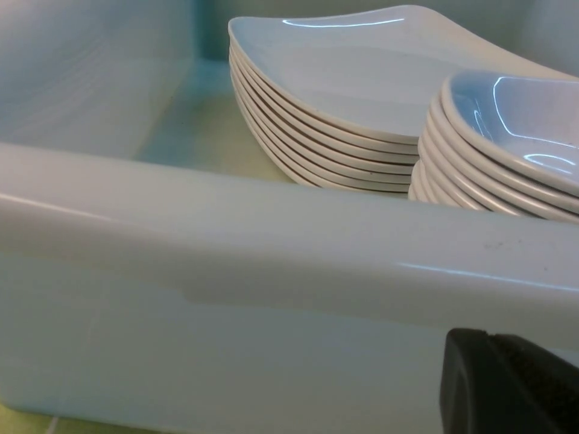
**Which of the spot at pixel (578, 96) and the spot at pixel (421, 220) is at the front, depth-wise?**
spot at pixel (421, 220)

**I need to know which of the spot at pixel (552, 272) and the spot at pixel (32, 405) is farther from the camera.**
spot at pixel (32, 405)

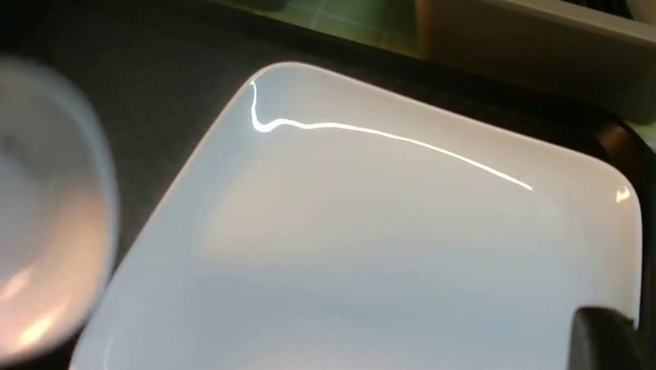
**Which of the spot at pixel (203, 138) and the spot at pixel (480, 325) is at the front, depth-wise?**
spot at pixel (480, 325)

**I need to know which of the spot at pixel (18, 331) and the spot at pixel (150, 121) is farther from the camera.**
spot at pixel (150, 121)

